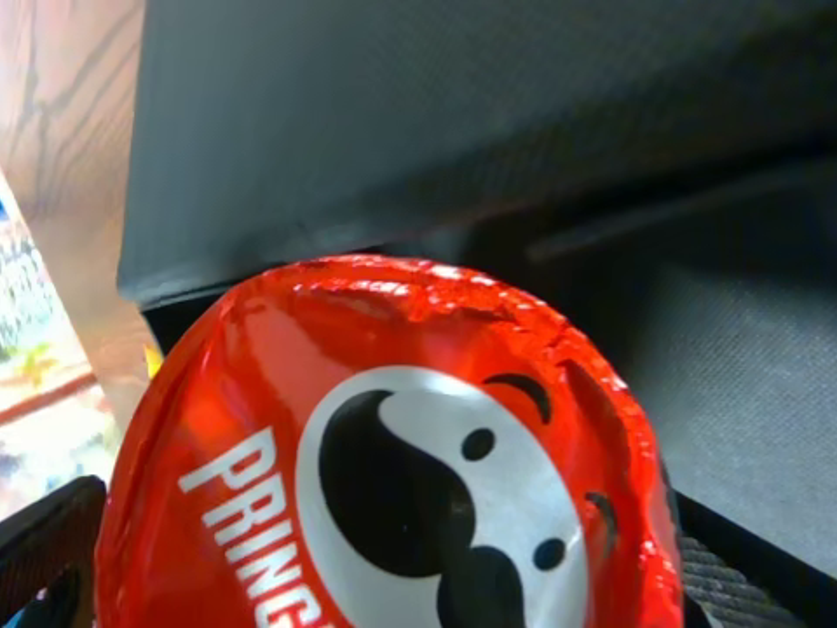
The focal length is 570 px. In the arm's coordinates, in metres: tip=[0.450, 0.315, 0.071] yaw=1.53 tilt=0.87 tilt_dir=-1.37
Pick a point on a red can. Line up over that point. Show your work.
Red can: at (387, 468)
Where the gripper would land: (349, 519)
Gap right in the picture: about 0.008 m
Gap up in the picture: about 0.019 m
Picture right, in the arm's axes = (cos(yaw), sin(yaw)) = (cos(1.53), sin(1.53)) = (0.041, 0.999)
Picture up, in the arm's axes = (-sin(yaw), cos(yaw)) = (-0.999, 0.041)
Move = gap right * picture right + gap up * picture up = 0.008 * (0.041, 0.999) + 0.019 * (-0.999, 0.041) = (-0.019, 0.009) m
Goal = tip + move = (0.450, 0.315) + (-0.019, 0.009) = (0.431, 0.324) m
Distance to move = sqrt((-0.019)^2 + 0.009^2) = 0.021 m
Lined up before the move (within 0.02 m)? 0.021 >= 0.02, so no
